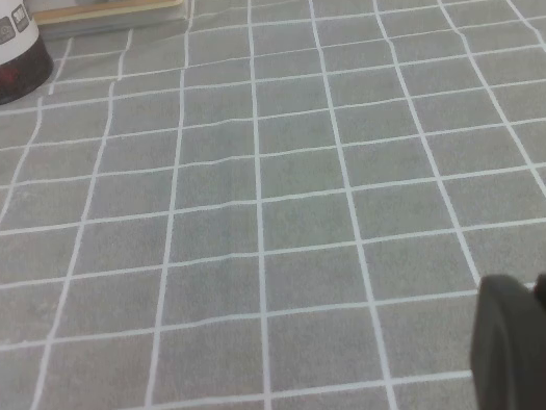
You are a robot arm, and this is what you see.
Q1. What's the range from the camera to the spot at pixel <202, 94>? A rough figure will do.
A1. 0.43 m

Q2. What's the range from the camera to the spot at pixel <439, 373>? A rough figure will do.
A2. 0.25 m

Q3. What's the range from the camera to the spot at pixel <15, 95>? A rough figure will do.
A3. 0.45 m

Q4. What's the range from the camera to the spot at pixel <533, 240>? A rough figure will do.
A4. 0.29 m

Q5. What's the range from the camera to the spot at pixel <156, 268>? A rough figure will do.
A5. 0.31 m

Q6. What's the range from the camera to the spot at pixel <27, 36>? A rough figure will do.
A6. 0.45 m

